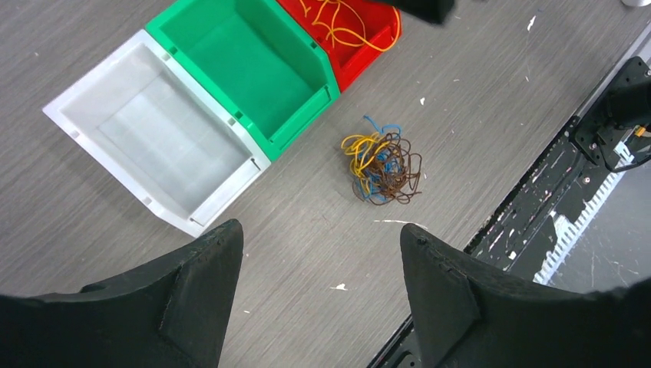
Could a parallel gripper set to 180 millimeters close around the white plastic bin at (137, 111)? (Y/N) Y
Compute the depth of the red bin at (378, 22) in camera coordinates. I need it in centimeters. 43.3 centimeters
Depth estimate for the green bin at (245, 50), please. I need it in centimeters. 41.7 centimeters
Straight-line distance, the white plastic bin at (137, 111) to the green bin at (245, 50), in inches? 5.9 inches
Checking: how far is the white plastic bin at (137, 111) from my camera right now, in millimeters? 388 millimeters
